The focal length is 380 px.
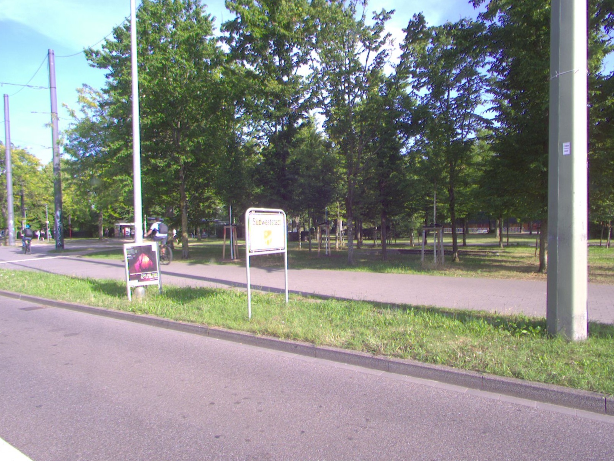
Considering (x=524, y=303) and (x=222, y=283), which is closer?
(x=524, y=303)

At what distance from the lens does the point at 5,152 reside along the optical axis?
42386 mm

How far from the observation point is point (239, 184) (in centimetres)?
1679

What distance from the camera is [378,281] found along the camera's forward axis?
9172 mm

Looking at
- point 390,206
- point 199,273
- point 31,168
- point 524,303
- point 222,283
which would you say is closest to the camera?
point 524,303

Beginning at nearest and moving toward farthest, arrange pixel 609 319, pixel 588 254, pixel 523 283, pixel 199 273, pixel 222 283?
pixel 588 254, pixel 609 319, pixel 523 283, pixel 222 283, pixel 199 273

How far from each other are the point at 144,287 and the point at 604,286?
9.95 metres

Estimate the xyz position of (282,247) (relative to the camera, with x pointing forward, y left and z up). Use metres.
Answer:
(6.83, 0.43, -0.29)

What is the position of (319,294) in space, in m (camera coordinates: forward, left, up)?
(7.72, -0.27, -1.26)

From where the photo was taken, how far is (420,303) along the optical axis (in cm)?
666

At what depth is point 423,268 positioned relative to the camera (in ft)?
37.2

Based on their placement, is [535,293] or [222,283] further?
[222,283]

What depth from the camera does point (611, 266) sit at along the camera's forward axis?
11.8 metres

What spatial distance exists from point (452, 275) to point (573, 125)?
603cm

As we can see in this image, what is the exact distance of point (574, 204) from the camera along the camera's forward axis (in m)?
4.38

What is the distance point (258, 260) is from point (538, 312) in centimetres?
1188

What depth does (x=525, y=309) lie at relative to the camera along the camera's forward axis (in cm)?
598

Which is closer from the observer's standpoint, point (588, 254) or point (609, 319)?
point (588, 254)

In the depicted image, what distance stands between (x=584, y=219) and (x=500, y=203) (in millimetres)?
5402

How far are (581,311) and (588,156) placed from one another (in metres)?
1.80

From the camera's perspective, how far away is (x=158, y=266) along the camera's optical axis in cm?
852

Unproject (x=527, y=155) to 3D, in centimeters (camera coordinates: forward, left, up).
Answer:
(975, -587, 192)

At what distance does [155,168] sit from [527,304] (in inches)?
686
